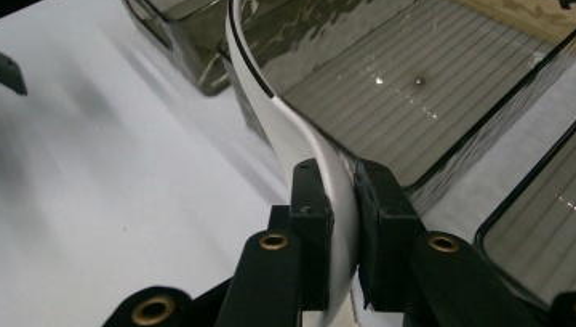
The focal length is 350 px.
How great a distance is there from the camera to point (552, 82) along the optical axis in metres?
0.254

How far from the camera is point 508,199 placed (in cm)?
14.0

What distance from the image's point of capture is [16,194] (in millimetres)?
279

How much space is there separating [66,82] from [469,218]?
1.224 feet

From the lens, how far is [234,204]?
24.5 cm

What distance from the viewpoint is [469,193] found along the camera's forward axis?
8.79 inches

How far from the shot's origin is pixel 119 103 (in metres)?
0.318

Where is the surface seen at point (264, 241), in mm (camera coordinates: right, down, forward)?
(-5, 15, 70)

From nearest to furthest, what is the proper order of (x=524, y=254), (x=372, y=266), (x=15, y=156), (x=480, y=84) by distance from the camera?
(x=372, y=266)
(x=524, y=254)
(x=480, y=84)
(x=15, y=156)

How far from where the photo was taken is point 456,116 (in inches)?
10.18

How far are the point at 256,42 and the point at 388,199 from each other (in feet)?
0.633

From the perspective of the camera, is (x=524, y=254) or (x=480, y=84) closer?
(x=524, y=254)

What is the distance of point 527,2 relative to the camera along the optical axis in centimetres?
29.2

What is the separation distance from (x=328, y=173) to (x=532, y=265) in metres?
0.175

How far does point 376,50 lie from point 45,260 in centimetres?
30.4

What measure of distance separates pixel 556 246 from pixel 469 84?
13.6cm

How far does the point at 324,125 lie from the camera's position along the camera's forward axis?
0.888 ft

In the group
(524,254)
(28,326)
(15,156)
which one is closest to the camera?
(524,254)

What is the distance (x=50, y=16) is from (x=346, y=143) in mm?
388

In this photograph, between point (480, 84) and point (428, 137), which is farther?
point (480, 84)

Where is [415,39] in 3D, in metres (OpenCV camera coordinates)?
(0.116, -0.113, 0.310)

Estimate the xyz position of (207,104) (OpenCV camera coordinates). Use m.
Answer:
(-0.069, -0.050, 0.302)

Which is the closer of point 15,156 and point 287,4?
point 287,4
